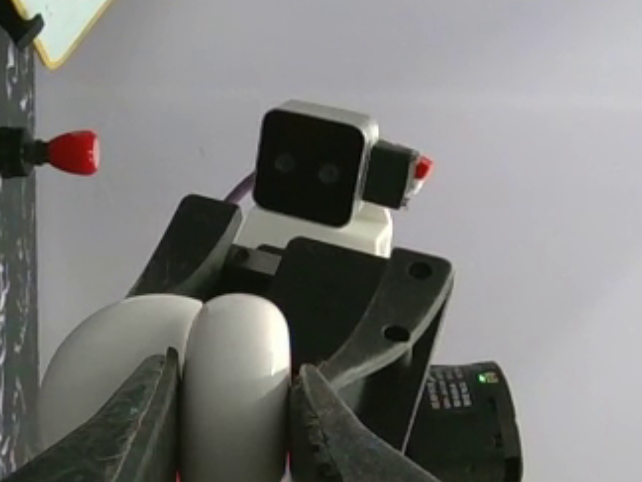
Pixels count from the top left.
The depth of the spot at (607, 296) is seven hundred ninety-four millimetres.
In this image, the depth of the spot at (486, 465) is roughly three hundred twelve millimetres.
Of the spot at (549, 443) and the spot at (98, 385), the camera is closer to the spot at (98, 385).
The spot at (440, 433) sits three hundred eleven millimetres from the camera.
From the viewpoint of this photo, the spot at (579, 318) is seven hundred ninety-two millimetres away.
